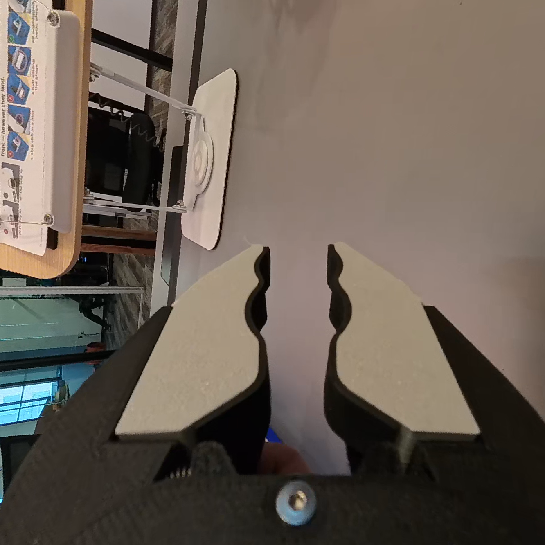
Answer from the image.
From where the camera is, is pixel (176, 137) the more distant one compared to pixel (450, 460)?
yes

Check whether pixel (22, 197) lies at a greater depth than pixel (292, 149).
yes

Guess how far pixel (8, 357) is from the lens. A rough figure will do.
520 cm

